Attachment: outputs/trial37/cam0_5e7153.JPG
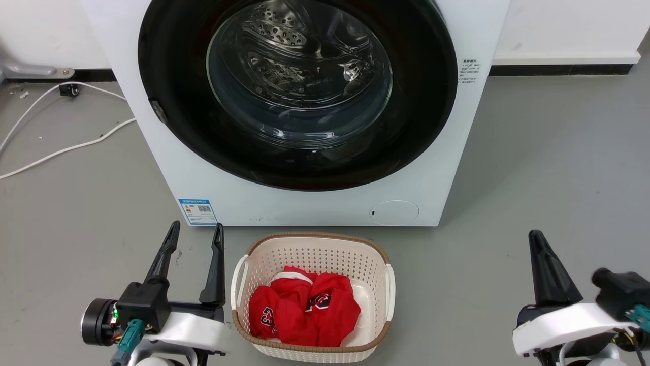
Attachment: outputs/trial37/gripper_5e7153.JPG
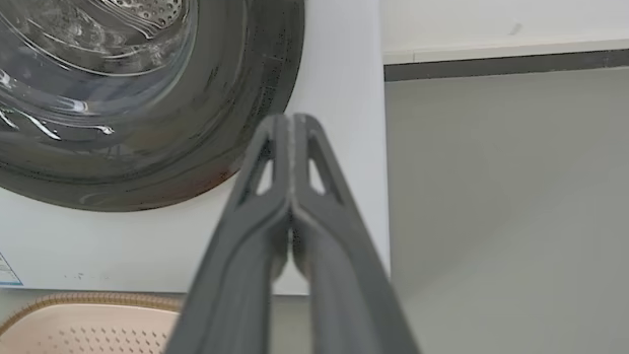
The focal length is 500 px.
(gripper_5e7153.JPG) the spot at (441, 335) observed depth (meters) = 0.68
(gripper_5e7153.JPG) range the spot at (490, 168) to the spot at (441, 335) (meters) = 0.34
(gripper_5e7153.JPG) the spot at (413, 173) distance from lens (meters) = 0.92
